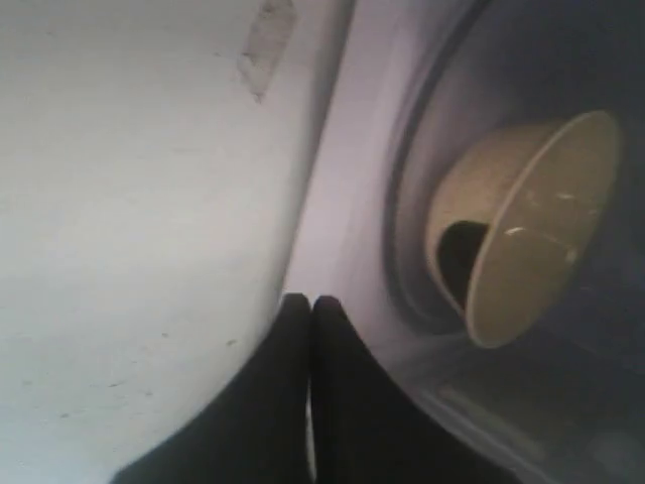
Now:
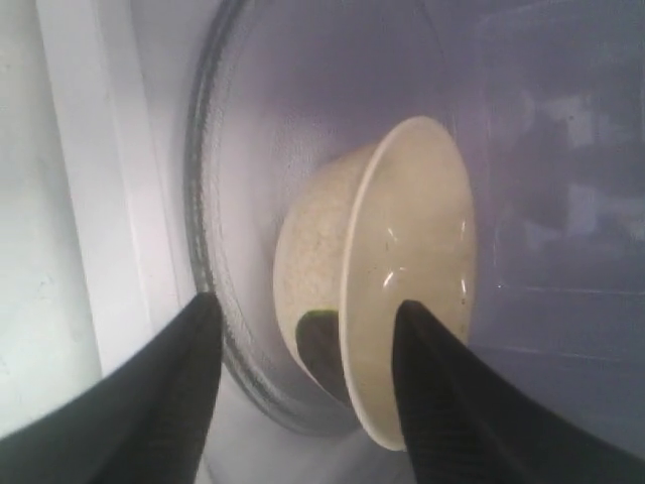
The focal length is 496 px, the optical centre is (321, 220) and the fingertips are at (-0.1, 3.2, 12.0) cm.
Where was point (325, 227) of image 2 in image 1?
[500, 166]
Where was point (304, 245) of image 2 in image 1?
[478, 175]
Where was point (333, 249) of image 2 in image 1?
[502, 182]
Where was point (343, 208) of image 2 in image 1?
[522, 157]
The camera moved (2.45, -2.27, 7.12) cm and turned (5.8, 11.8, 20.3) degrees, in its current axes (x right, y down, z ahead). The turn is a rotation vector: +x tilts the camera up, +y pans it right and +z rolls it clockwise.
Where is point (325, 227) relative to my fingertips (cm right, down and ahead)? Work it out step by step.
Same point in image 1: (500, 166)
Lens distortion: small
Corrected for the turn = (500, 166) rotated by (-5.8, -11.8, -20.3) degrees = (373, 179)
Parallax in x = 373 - 325 = 48 px
Pixels from centre = 373 - 321 = 52 px
Depth = (focal length * move right - pixels from centre * move ahead) / parallax = (496 * 2.45 - 52 * 7.12) / 48 = (1215.2 - 370.24) / 48 = 844.96 / 48 = 17.6 cm
Right of the camera = (x - centre x) * depth / focal length = (325 - 321) * 17.6 / 496 = 0.1 cm
Down from the camera = (y - centre y) * depth / focal length = (227 - 220) * 17.6 / 496 = 0.2 cm
From the fingertips = (right, down, depth) - fingertips = (0.1, 0.2, 17.6) - (-0.1, 3.2, 12.0) = (0.2, -3.0, 5.6) cm
Between the fingers? no
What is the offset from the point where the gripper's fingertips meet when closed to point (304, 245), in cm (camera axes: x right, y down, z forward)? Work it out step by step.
Same point in image 1: (478, 175)
Lens distortion: small
Corrected for the turn = (478, 175) rotated by (-5.8, -11.8, -20.3) degrees = (357, 193)
Parallax in x = 357 - 304 = 53 px
Pixels from centre = 357 - 321 = 36 px
Depth = (focal length * move right - pixels from centre * move ahead) / parallax = (496 * 2.45 - 36 * 7.12) / 53 = (1215.2 - 256.32) / 53 = 958.88 / 53 = 18.1 cm
Right of the camera = (x - centre x) * depth / focal length = (304 - 321) * 18.1 / 496 = -0.6 cm
Down from the camera = (y - centre y) * depth / focal length = (245 - 220) * 18.1 / 496 = 0.9 cm
From the fingertips = (right, down, depth) - fingertips = (-0.6, 0.9, 18.1) - (-0.1, 3.2, 12.0) = (-0.5, -2.3, 6.1) cm
Between the fingers? no
